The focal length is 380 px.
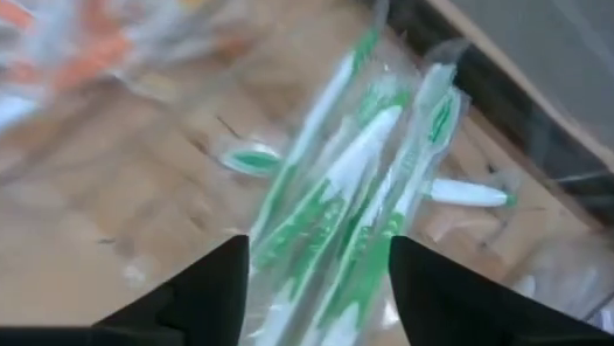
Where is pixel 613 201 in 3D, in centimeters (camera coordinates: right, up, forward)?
(19.3, -1.8, 24.9)

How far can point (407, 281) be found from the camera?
0.303 ft

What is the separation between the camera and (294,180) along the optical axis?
0.195 metres

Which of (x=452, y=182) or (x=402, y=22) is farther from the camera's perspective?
(x=402, y=22)

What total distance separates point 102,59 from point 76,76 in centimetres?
1.9

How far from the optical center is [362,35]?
25.5 cm

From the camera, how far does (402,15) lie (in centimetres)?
25.5

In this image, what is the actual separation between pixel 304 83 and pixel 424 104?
0.088 meters

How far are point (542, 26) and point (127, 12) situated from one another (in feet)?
0.858

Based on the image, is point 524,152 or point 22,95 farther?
point 524,152

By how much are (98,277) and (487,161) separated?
251mm

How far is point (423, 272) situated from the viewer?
0.084 metres

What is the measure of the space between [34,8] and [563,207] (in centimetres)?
35.1

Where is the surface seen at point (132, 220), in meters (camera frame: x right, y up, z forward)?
(-0.106, -0.029, 0.221)

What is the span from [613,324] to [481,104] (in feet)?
0.516

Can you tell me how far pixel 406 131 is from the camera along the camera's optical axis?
186 millimetres

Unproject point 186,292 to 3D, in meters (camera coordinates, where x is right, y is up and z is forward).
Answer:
(-0.022, -0.022, 0.068)

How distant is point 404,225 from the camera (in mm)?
187

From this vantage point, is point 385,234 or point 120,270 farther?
point 120,270

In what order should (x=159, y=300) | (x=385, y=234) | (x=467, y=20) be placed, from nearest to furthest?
1. (x=159, y=300)
2. (x=385, y=234)
3. (x=467, y=20)

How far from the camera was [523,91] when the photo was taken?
0.249 m

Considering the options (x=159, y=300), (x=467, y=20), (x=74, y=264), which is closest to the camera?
(x=159, y=300)

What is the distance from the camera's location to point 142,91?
9.19 inches
